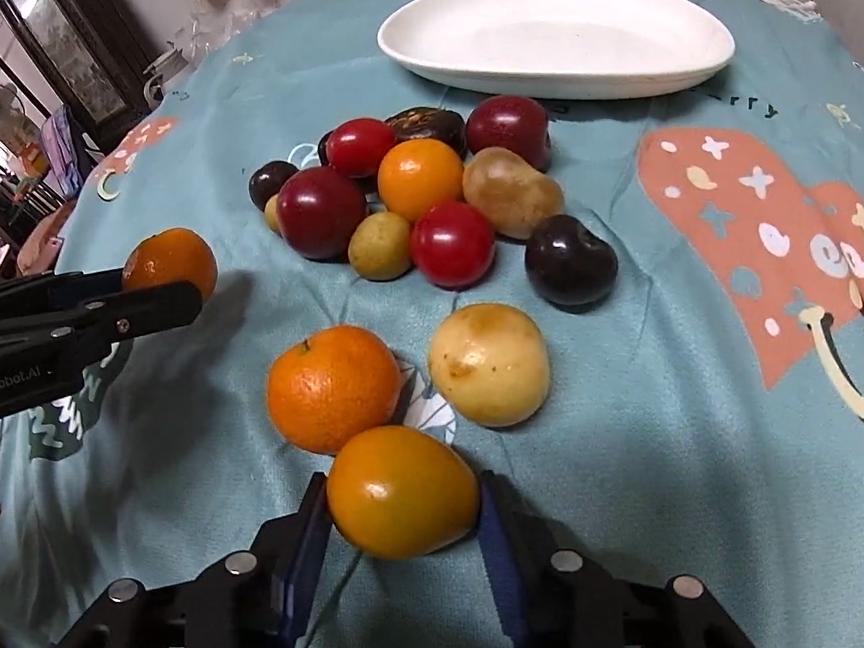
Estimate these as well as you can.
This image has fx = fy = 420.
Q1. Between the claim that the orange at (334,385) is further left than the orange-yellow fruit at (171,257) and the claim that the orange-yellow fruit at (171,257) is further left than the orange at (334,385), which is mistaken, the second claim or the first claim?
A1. The first claim

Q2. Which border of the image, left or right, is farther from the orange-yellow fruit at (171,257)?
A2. Right

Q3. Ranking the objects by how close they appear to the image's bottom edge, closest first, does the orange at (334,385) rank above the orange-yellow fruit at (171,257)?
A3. Yes

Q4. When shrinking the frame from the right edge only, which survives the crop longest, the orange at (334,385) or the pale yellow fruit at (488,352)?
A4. The orange

